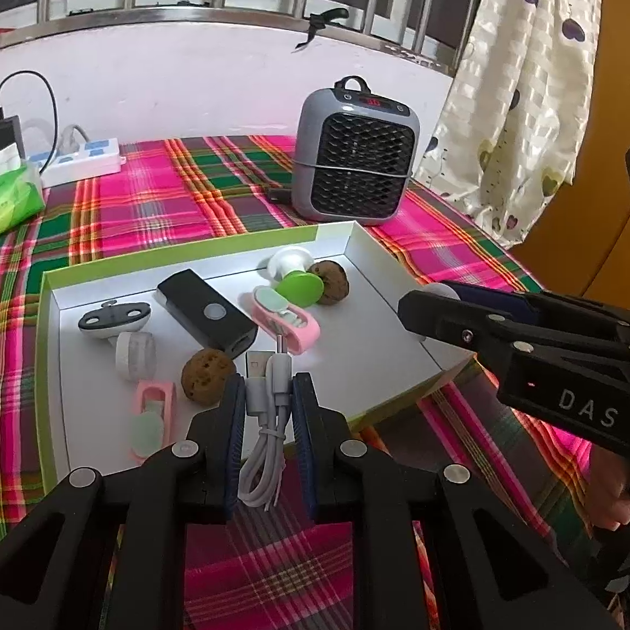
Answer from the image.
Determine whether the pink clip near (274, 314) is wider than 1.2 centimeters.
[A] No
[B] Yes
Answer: B
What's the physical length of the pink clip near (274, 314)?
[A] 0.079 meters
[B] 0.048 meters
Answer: B
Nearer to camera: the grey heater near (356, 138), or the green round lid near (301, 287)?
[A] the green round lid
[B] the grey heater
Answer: A
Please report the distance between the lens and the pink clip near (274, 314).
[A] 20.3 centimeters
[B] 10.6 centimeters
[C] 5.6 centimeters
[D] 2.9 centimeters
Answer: A
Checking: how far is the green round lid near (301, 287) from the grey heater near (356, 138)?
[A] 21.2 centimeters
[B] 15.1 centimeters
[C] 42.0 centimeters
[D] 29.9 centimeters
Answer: B
